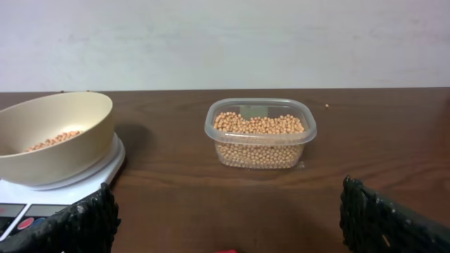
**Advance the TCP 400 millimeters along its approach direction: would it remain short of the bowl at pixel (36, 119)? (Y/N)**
N

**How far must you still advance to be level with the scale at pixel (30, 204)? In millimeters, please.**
142

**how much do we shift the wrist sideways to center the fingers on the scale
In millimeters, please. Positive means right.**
-241

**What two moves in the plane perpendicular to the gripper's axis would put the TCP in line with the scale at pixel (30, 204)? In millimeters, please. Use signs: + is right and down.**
-241, 136

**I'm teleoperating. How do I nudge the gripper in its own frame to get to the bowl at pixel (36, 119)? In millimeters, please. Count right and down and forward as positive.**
-292, 67, 250

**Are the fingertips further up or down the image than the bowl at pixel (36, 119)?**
down

